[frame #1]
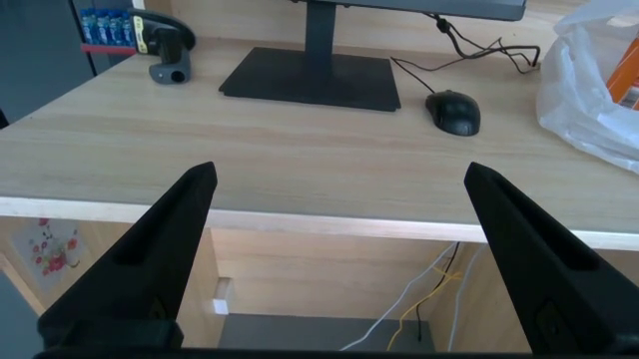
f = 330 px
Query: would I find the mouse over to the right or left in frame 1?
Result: Right.
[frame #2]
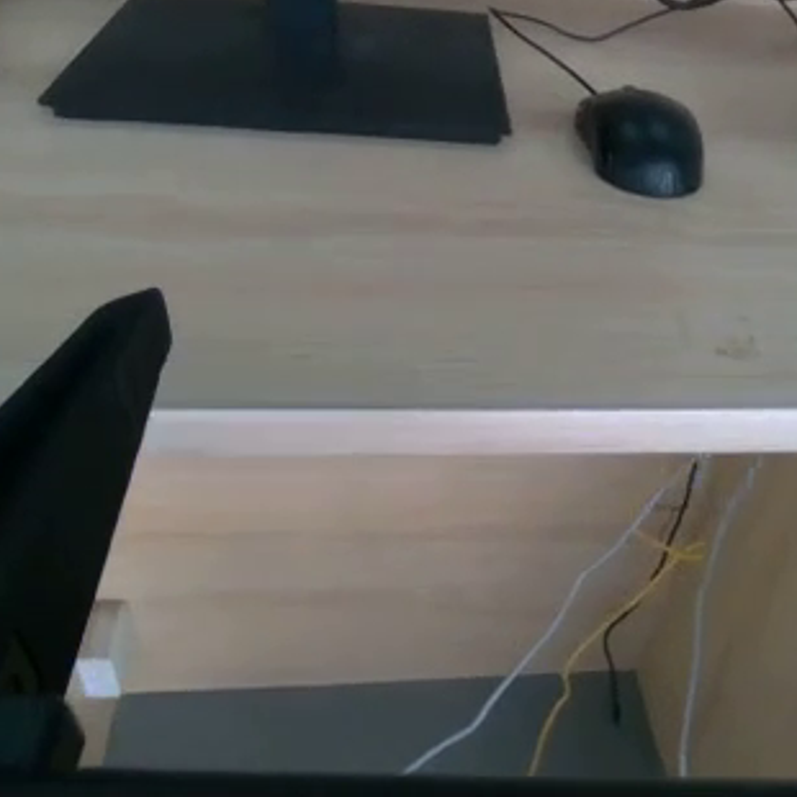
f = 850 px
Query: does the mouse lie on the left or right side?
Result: Right.
